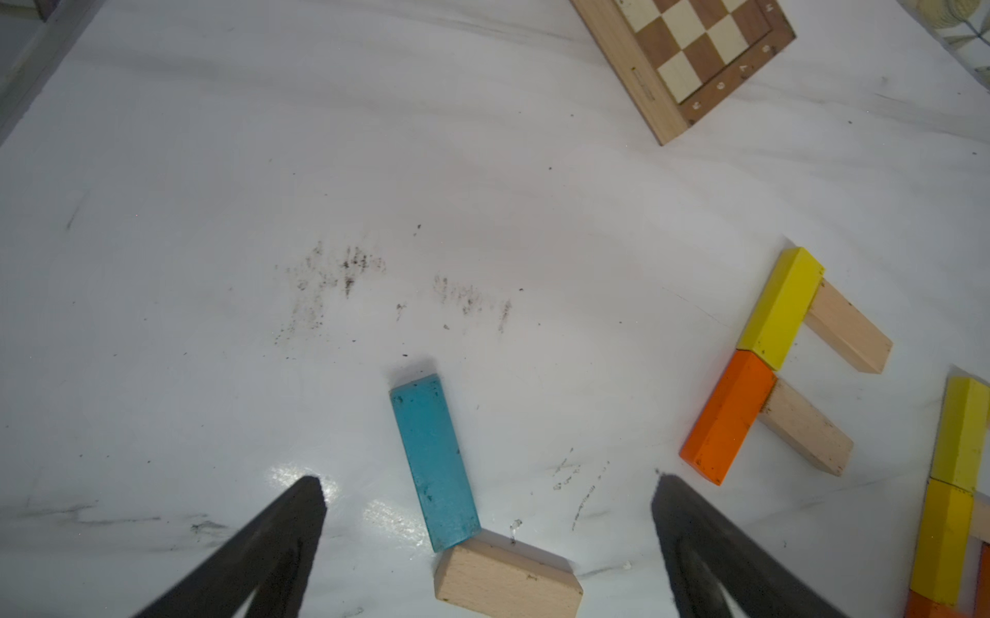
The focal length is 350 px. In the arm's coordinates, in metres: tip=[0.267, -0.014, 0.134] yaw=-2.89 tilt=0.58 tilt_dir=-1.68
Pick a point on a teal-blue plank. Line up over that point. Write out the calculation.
Teal-blue plank: pixel (417, 400)
Spot straight below the gripper: (447, 407)
Error right in the image ≈ -0.017 m
Error up in the image ≈ 0.004 m
Image right, in the arm's axes = (cos(yaw), sin(yaw)) = (cos(-2.89), sin(-2.89)) = (-0.969, -0.249)
Image up, in the arm's axes = (-sin(yaw), cos(yaw)) = (0.249, -0.969)
Move = error right · image right + error up · image up = -0.017 · (-0.969, -0.249) + 0.004 · (0.249, -0.969) = (0.017, 0.000) m
New position = tip + move = (0.267, -0.014) + (0.017, 0.000) = (0.284, -0.014) m
Distance to move = √(0.017² + 0.000²) = 0.017 m
Already lined up (within 0.02 m)? 0.017 < 0.02, so yes
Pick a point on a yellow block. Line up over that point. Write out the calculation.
Yellow block: pixel (775, 320)
Spot straight below the gripper: (447, 407)
Error right in the image ≈ 0.243 m
Error up in the image ≈ 0.048 m
Image right, in the arm's axes = (cos(yaw), sin(yaw)) = (cos(-2.89), sin(-2.89)) = (-0.969, -0.249)
Image up, in the arm's axes = (-sin(yaw), cos(yaw)) = (0.249, -0.969)
Move = error right · image right + error up · image up = 0.243 · (-0.969, -0.249) + 0.048 · (0.249, -0.969) = (-0.224, -0.107) m
New position = tip + move = (0.267, -0.014) + (-0.224, -0.107) = (0.043, -0.121) m
Distance to move = √((-0.224)² + (-0.107)²) = 0.248 m
Already lined up (within 0.02 m)? 0.248 ≥ 0.02, so no
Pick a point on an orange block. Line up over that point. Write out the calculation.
Orange block: pixel (744, 387)
Spot straight below the gripper: (447, 407)
Error right in the image ≈ 0.212 m
Error up in the image ≈ 0.003 m
Image right, in the arm's axes = (cos(yaw), sin(yaw)) = (cos(-2.89), sin(-2.89)) = (-0.969, -0.249)
Image up, in the arm's axes = (-sin(yaw), cos(yaw)) = (0.249, -0.969)
Move = error right · image right + error up · image up = 0.212 · (-0.969, -0.249) + 0.003 · (0.249, -0.969) = (-0.205, -0.056) m
New position = tip + move = (0.267, -0.014) + (-0.205, -0.056) = (0.062, -0.070) m
Distance to move = √((-0.205)² + (-0.056)²) = 0.213 m
Already lined up (within 0.02 m)? 0.213 ≥ 0.02, so no
